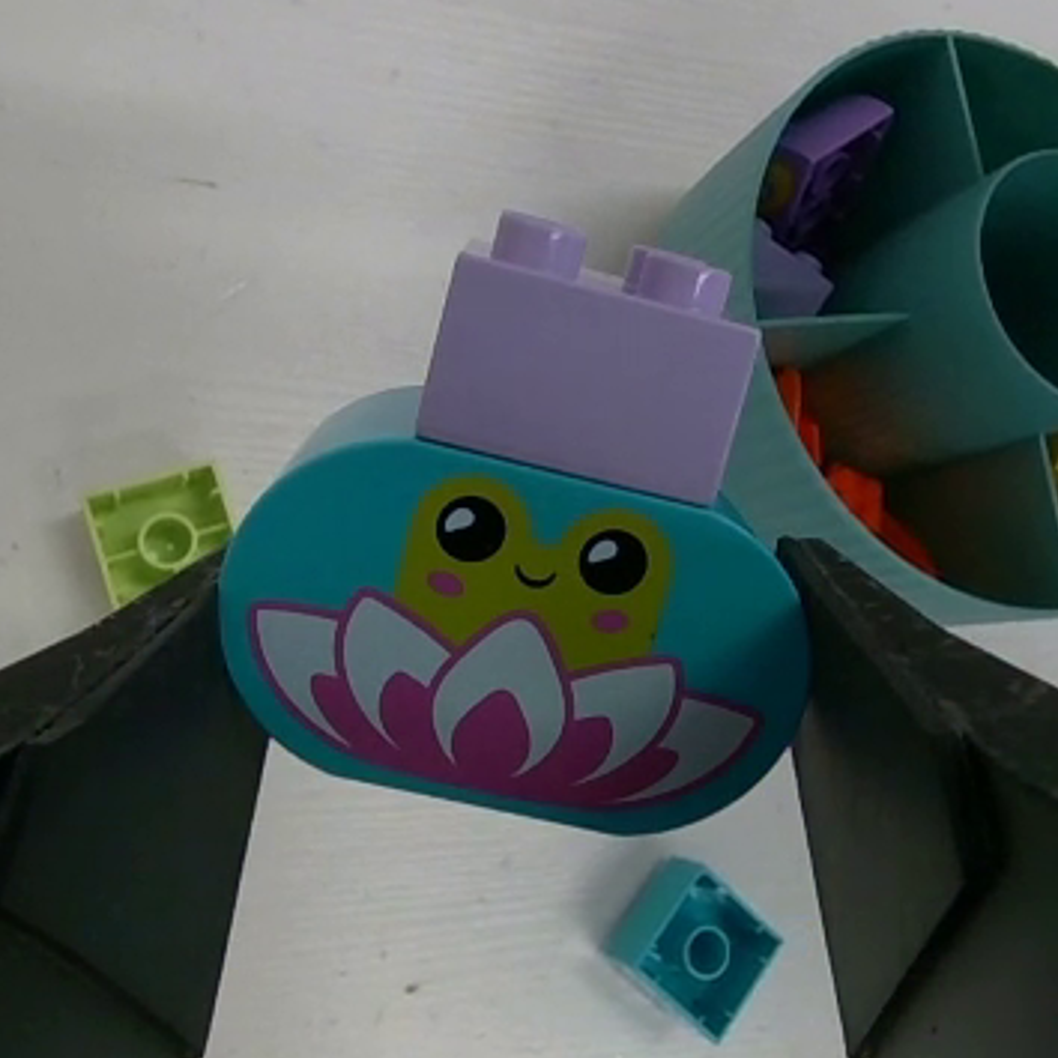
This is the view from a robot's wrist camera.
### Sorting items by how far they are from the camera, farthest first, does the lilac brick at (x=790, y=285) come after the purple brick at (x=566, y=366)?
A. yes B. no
B

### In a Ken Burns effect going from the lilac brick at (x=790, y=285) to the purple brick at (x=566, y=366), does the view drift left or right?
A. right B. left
B

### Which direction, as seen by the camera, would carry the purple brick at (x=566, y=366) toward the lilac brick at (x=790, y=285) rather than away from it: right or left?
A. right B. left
A

